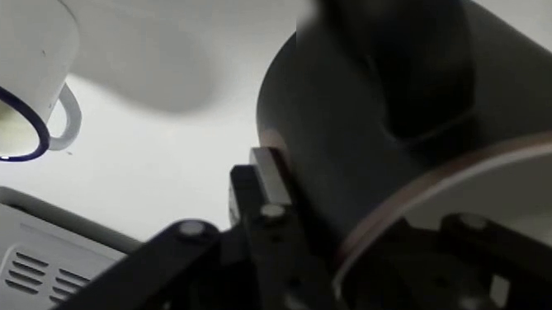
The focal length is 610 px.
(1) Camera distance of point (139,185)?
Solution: Somewhere near 50.1 centimeters.
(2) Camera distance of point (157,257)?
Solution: Somewhere near 11.1 centimeters.
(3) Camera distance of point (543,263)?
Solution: Somewhere near 11.9 centimeters.
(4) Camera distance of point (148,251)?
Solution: Somewhere near 11.3 centimeters.
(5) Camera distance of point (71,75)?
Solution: Somewhere near 38.8 centimeters.
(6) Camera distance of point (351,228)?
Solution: Somewhere near 12.4 centimeters.
